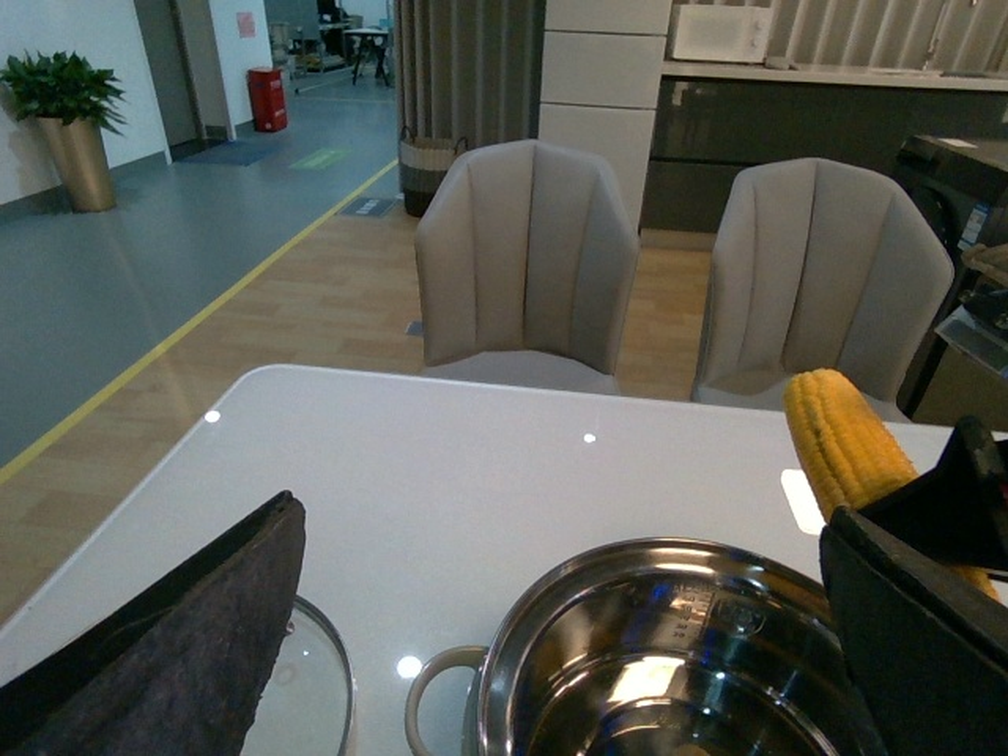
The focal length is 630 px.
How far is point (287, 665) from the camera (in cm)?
46.9
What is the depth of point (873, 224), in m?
1.271
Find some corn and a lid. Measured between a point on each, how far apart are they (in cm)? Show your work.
Corn: at (841, 448), depth ~ 27.6 cm
Lid: at (317, 693), depth ~ 44.9 cm
Offset in the image plane ~ 34.3 cm
Depth offset = 44.9 - 27.6 = 17.3 cm
Straight-line distance = sqrt(offset in the image plane**2 + depth offset**2) = sqrt(34.3**2 + 17.3**2) = 38.4 cm
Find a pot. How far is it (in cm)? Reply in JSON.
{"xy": [662, 567], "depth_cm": 37.9}
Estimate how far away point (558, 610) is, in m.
0.363
